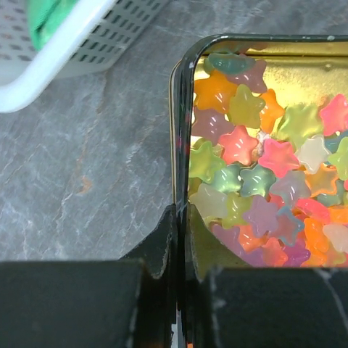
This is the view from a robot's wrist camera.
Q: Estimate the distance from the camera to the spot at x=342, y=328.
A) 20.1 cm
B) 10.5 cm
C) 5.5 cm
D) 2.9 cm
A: D)
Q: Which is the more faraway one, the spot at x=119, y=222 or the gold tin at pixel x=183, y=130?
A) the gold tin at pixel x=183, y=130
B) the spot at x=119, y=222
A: B)
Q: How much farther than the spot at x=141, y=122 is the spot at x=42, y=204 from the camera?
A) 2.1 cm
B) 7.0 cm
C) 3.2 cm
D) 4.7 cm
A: D)
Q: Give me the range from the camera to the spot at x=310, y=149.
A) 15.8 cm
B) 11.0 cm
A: A)
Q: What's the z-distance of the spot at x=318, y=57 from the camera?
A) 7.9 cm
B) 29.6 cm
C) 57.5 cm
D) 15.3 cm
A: D)
